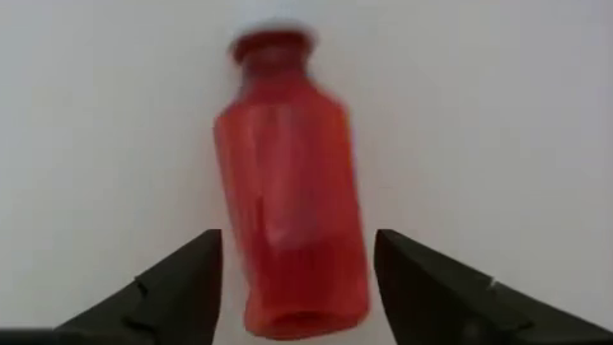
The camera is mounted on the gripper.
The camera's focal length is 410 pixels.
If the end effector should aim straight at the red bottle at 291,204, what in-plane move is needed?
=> 0.2 cm left, then 1.3 cm up
